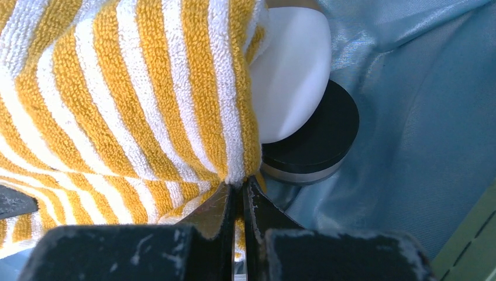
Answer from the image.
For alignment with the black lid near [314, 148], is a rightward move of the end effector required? yep
